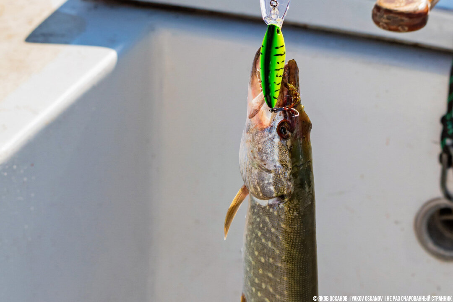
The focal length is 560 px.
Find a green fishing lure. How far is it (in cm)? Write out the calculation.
Position in the image: (272, 63)
Opposite edges: (270, 107), (274, 24)
Size in the image = √((274 - 270)² + (107 - 24)²) = 83 px
True size ≈ 5.2 cm
Depth = focal length × true size / size in the image = 560 × 5.2 / 83 = 35.1 cm
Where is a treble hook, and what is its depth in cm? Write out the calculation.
Position in the image: (288, 107)
Opposite edges: (269, 110), (296, 103)
Size in the image = √((296 - 269)² + (110 - 103)²) = 28 px
True size ≈ 2.2 cm
Depth = focal length × true size / size in the image = 560 × 2.2 / 28 = 44.0 cm
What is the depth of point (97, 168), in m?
0.613
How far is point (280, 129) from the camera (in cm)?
44.6
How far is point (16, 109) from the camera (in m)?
0.533
